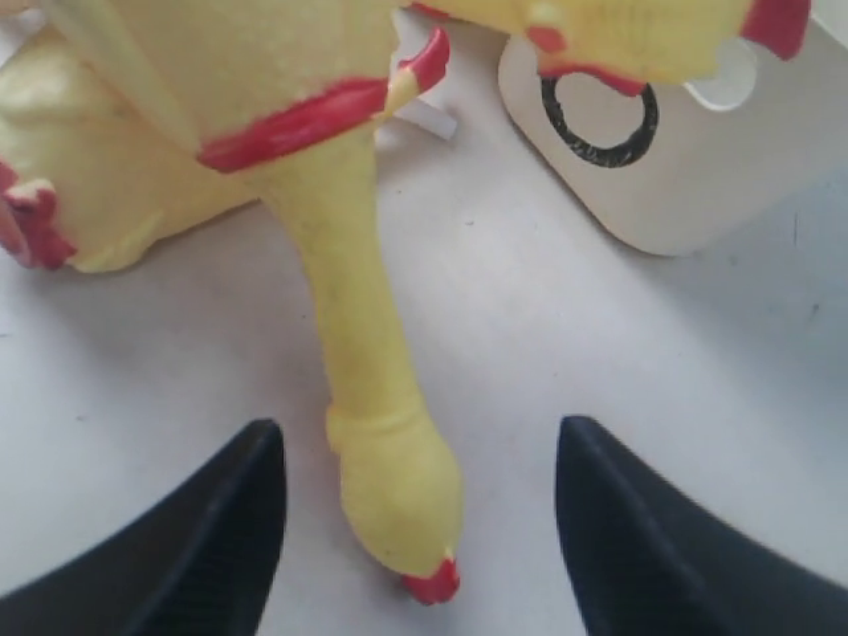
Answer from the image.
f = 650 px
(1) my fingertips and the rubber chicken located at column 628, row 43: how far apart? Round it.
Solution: Approximately 13 centimetres
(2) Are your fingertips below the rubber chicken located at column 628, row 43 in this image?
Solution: Yes
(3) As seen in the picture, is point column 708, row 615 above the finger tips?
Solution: No
